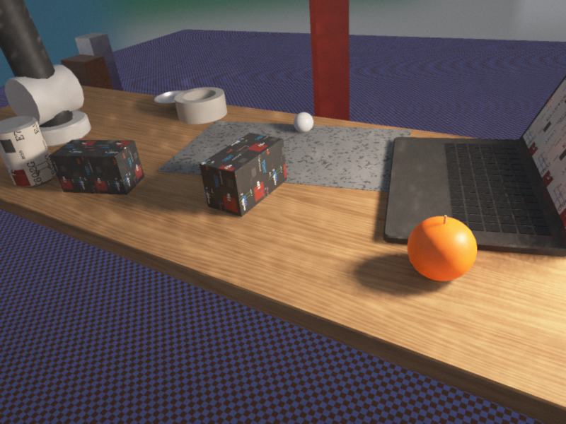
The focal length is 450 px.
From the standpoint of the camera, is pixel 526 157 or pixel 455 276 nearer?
pixel 455 276

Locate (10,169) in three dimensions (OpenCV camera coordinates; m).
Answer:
(-0.475, -0.074, 0.782)

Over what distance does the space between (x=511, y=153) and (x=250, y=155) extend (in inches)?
16.72

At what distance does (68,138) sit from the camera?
0.962 meters

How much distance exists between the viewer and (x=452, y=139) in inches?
31.22

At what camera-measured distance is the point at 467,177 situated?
0.676m

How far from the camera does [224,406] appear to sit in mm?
1272

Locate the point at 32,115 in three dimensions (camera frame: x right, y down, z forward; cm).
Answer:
(-51.8, -20.0, 92.6)

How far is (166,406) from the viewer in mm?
1288

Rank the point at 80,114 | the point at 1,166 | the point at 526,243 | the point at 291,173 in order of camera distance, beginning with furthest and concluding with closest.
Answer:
the point at 80,114 > the point at 1,166 > the point at 291,173 > the point at 526,243

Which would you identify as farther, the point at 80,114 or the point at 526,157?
the point at 80,114

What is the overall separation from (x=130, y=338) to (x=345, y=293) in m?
1.220

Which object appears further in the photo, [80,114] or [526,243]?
[80,114]

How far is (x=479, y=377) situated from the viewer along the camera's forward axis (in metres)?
0.403

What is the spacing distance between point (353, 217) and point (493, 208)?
18.7 cm

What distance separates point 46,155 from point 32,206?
0.364 ft

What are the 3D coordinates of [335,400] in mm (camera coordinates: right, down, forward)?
(148, 531, 1260)

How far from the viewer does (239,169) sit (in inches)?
24.61

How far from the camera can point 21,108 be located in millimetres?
934

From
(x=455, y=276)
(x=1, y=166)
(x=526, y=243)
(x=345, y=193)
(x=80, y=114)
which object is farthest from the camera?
(x=80, y=114)

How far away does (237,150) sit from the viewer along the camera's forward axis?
0.679 meters

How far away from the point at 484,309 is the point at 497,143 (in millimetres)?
399

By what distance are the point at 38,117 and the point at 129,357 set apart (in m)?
0.853
